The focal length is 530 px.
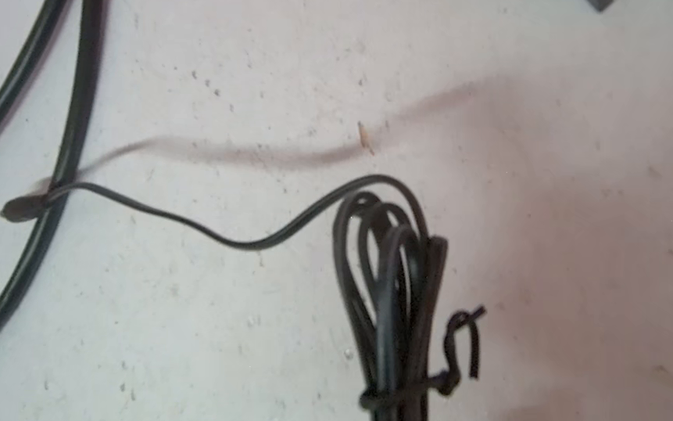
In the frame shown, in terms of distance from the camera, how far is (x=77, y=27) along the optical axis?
20.0cm

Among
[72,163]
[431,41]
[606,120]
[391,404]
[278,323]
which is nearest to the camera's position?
[391,404]

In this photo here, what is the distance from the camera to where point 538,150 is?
120 mm

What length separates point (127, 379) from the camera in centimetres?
18.6

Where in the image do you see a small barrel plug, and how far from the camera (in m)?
[19, 208], 0.210 m

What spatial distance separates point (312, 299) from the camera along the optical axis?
0.495 feet

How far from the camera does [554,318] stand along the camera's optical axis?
0.389 feet

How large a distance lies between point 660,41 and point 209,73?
12.8 cm

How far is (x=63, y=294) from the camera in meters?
0.202

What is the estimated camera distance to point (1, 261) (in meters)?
0.220

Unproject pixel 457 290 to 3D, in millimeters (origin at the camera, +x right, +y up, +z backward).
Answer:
(31, -18, -130)

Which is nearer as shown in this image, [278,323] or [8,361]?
[278,323]

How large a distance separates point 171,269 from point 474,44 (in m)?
0.114

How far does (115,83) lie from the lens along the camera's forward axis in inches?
7.48

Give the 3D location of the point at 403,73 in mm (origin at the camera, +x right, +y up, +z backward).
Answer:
(18, 34, -136)

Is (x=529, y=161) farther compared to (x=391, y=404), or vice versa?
(x=529, y=161)

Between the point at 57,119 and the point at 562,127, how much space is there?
179mm

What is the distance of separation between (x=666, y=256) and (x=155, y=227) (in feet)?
0.487
